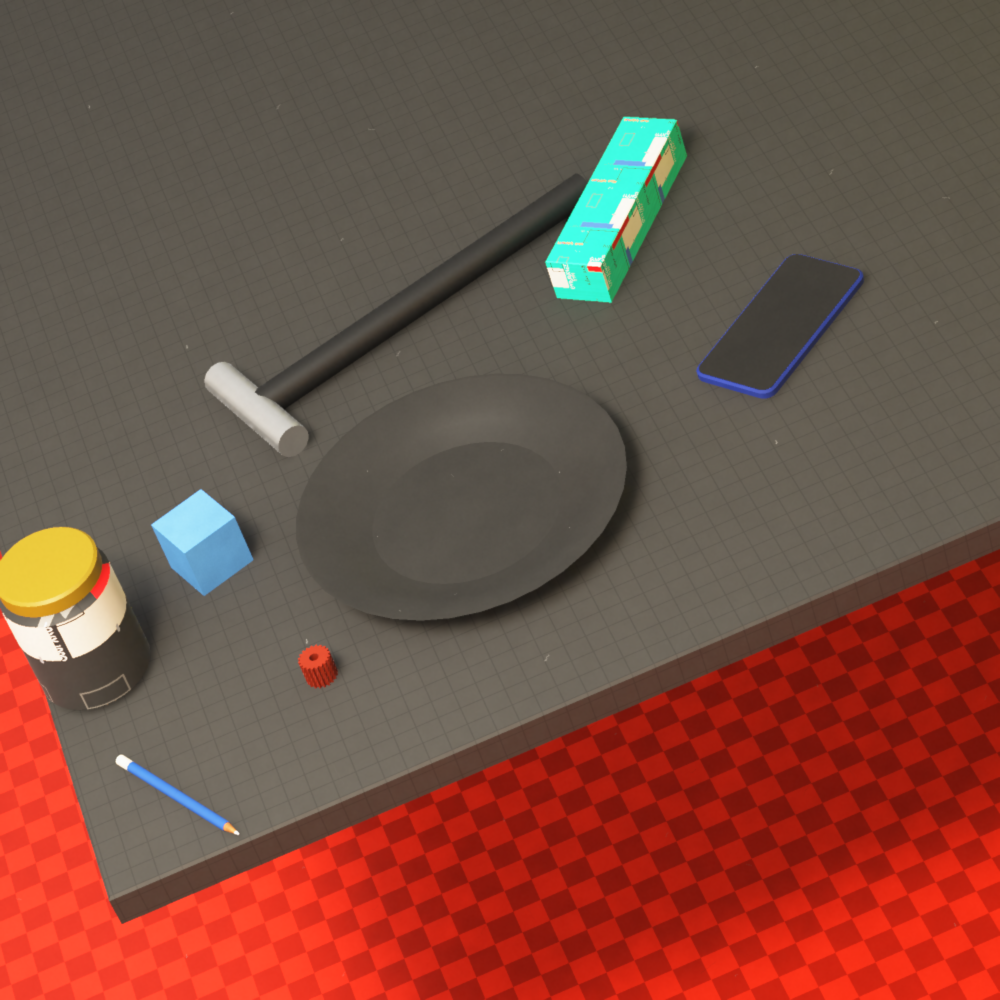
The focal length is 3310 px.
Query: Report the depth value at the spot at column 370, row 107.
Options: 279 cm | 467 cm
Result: 279 cm
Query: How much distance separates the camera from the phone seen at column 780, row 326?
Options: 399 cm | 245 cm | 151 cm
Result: 245 cm
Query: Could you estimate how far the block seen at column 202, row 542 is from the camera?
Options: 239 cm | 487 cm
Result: 239 cm
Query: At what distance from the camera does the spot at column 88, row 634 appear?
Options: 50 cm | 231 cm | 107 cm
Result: 231 cm
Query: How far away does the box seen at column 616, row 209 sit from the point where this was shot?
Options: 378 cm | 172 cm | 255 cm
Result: 255 cm
